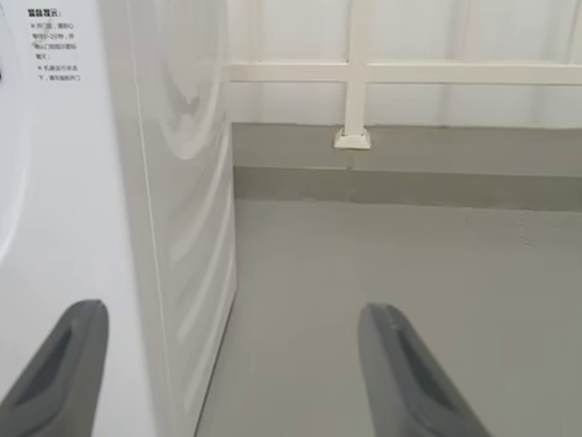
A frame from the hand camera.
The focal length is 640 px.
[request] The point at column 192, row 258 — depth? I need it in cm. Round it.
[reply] 63 centimeters
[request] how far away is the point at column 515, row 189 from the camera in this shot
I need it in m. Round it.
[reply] 1.14 meters
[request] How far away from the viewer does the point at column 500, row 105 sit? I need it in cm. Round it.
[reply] 126 centimeters
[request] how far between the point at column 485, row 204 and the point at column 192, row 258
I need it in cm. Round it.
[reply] 69 centimeters
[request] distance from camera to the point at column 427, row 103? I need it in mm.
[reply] 1266 millimeters
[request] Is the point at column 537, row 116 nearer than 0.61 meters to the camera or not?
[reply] no
